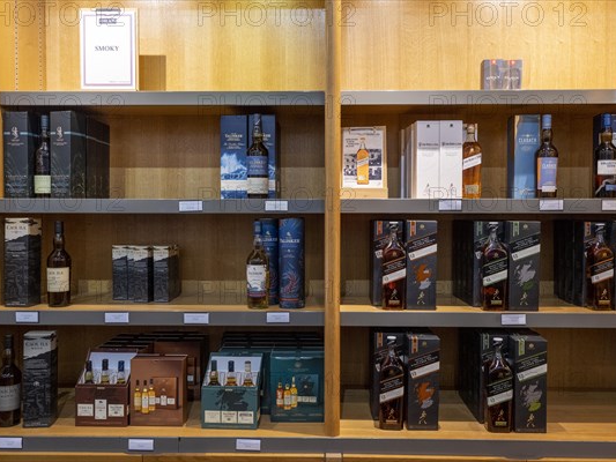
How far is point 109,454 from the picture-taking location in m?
2.11

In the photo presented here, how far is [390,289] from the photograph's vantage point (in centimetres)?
218

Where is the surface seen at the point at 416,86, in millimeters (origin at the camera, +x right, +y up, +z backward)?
(528, 705, -2577)

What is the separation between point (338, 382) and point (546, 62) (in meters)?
1.81

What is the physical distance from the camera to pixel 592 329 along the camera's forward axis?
259cm

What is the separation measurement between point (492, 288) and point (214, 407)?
123cm

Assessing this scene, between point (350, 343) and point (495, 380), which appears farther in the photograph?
point (350, 343)

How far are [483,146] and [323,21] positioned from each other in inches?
39.1

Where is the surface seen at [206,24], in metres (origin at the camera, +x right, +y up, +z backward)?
(-0.50, 1.01, -2.60)

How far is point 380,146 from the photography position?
7.54ft

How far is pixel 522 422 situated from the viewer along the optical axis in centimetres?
213

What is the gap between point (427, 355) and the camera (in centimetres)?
216

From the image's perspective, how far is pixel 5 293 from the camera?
7.41ft

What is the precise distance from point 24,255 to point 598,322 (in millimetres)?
2367

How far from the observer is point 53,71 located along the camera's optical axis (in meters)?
2.61

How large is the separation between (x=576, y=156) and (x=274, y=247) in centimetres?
153

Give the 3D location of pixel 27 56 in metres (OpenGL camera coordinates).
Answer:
(-1.30, 0.81, -2.46)

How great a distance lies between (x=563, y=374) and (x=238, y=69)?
7.19ft

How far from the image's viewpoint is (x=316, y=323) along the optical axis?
7.09 ft
